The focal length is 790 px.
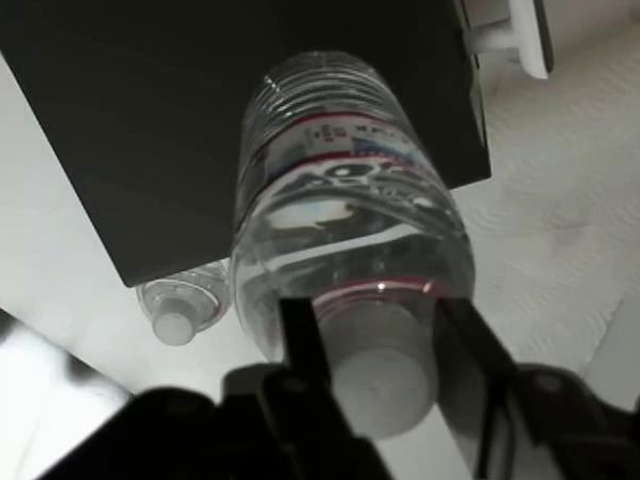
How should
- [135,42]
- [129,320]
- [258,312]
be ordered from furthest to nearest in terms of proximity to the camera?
1. [129,320]
2. [135,42]
3. [258,312]

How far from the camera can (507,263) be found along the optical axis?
63.3cm

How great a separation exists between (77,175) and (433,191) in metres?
0.249

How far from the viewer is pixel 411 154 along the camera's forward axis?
21.4cm

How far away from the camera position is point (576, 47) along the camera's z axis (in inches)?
22.28

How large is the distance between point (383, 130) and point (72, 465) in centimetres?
14.7

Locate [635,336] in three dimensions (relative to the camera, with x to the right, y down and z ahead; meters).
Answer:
(0.256, 0.080, 0.676)

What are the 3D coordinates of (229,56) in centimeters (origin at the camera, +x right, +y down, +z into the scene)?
(-4.3, -8.7, 37.1)

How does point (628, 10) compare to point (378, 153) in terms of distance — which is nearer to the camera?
point (378, 153)

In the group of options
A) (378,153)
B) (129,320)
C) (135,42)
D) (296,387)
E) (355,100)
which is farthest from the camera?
(129,320)

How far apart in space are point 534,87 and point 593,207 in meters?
0.106

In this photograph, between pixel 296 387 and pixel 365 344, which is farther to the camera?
pixel 365 344

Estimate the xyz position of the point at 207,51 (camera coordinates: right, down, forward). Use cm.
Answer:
(-5.4, -8.9, 37.0)

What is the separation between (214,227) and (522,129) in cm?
26.4

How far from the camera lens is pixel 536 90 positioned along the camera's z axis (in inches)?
22.24

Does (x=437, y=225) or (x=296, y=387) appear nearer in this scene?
(x=296, y=387)

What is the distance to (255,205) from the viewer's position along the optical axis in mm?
201

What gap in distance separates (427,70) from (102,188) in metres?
0.172

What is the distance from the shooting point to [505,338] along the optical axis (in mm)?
670

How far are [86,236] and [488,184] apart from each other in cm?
31.0

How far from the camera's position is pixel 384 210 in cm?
19.1

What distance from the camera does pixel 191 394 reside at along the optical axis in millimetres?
119

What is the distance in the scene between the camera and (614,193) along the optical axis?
0.600 meters
